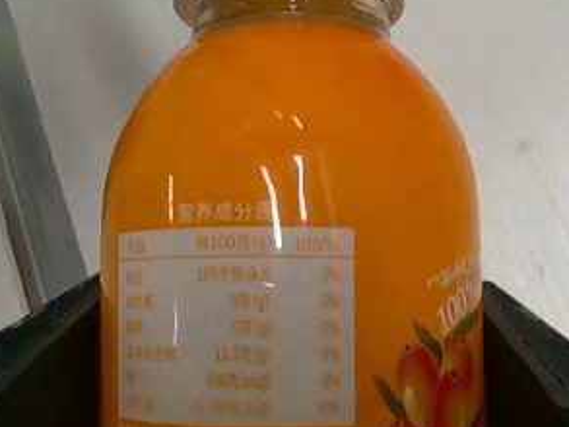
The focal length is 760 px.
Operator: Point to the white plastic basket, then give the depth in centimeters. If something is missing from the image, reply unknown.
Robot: unknown
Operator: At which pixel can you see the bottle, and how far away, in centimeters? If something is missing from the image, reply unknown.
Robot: (292, 381), 10 cm
